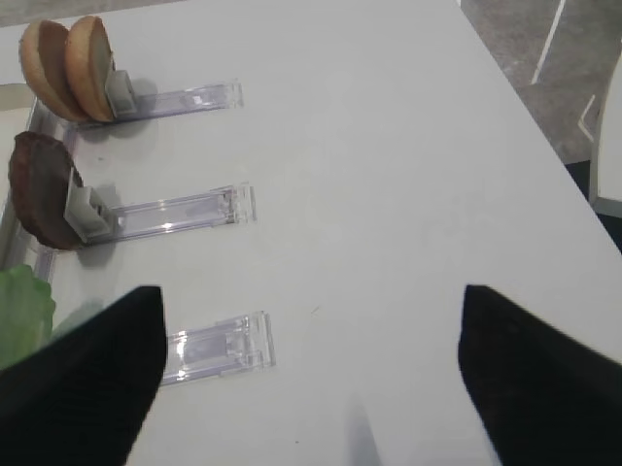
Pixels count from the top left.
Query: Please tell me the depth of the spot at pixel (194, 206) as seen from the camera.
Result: Close to 41.3 cm.
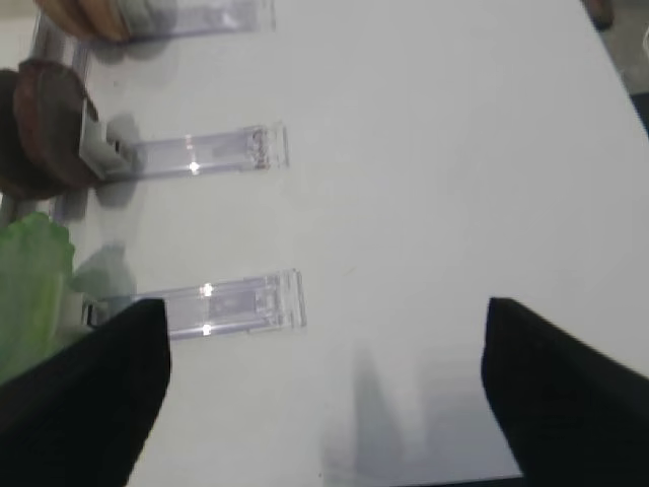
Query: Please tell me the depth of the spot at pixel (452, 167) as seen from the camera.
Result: Close to 37.3 cm.
